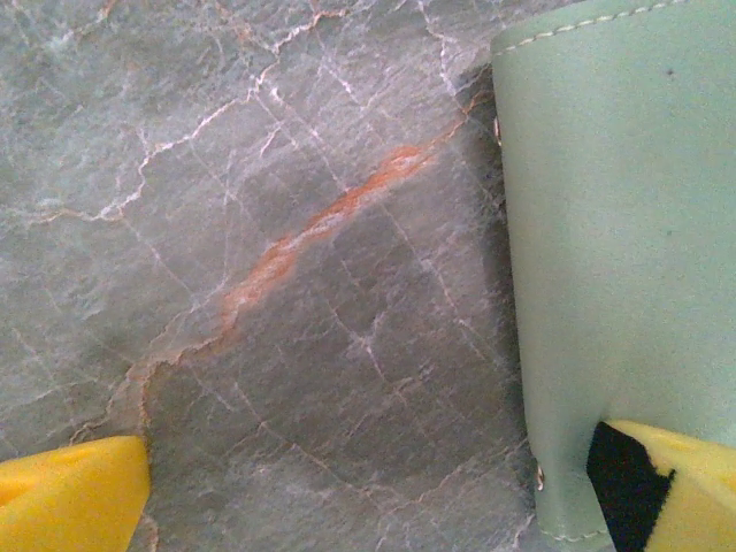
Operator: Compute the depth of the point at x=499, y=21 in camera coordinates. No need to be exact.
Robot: 9 centimeters
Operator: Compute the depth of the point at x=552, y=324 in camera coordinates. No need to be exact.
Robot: 9 centimeters
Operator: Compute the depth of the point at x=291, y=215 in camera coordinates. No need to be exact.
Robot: 9 centimeters
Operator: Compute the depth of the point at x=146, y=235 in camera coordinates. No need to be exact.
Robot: 9 centimeters
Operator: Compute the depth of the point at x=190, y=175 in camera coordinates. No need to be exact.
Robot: 9 centimeters
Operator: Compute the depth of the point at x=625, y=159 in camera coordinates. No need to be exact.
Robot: 8 centimeters
